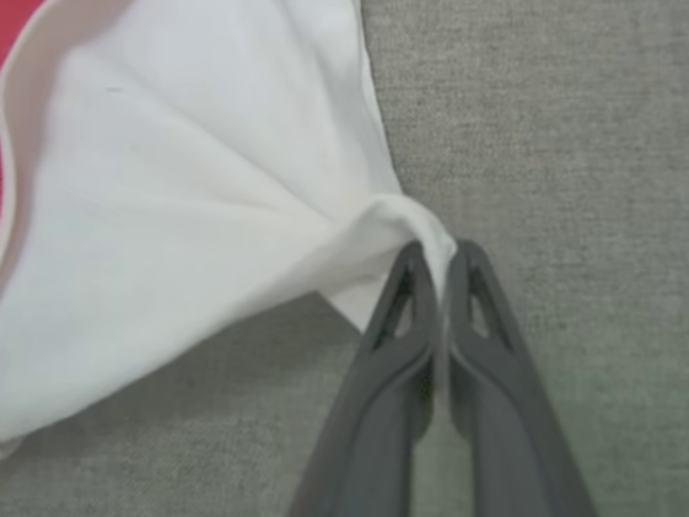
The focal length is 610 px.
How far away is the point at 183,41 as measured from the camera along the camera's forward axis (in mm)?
167

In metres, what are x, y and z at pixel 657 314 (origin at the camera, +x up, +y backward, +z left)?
(-0.012, -0.118, -0.065)

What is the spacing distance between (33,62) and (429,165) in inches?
4.47

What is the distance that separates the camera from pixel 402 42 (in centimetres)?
15.7

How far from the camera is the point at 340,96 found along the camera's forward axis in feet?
0.50

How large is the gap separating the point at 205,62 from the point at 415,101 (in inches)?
2.24

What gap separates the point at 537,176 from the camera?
13.7 centimetres

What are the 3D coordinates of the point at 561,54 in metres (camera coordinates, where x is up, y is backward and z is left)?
(0.052, -0.144, -0.055)

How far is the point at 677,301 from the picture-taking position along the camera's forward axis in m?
0.12

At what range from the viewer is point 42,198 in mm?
168

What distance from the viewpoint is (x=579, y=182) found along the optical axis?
0.439ft

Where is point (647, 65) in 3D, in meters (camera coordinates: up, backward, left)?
(0.048, -0.137, -0.075)

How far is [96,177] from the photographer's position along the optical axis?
166 millimetres

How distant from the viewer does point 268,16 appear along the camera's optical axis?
0.519ft
